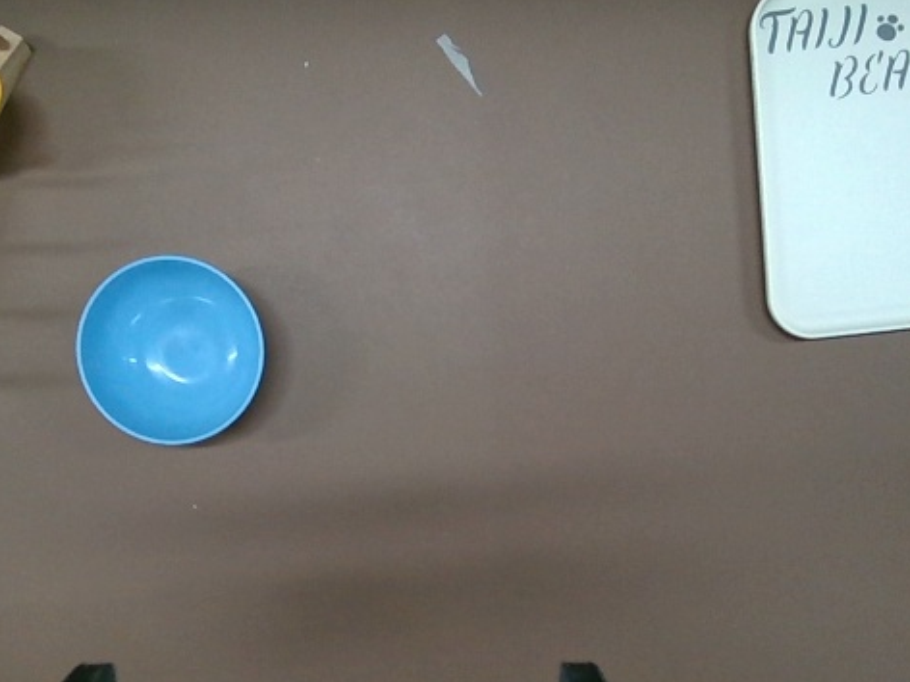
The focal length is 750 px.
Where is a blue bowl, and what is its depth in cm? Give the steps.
Location: (170, 332)
Opposite edges: (170, 257), (170, 444)
Size in the image = 444 − 257 = 187 px
Real size ≈ 13.6 cm
Distance = focal length × real size ÷ size in the image = 750 × 13.6 ÷ 187 = 54.5 cm
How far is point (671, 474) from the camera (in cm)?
58.0
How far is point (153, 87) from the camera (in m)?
0.563
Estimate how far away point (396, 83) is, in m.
0.560
